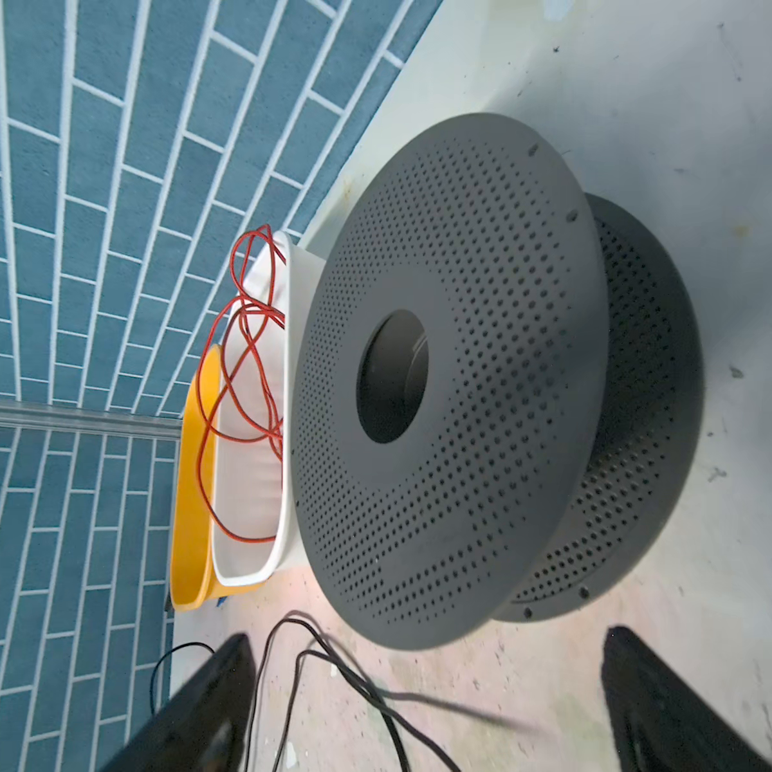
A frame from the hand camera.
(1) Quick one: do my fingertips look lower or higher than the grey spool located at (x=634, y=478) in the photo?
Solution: lower
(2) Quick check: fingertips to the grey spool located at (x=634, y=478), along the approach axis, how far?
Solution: roughly 2.8 inches
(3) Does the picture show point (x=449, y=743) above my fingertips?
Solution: no
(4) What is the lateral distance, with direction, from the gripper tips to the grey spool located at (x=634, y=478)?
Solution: right: 3.2 inches
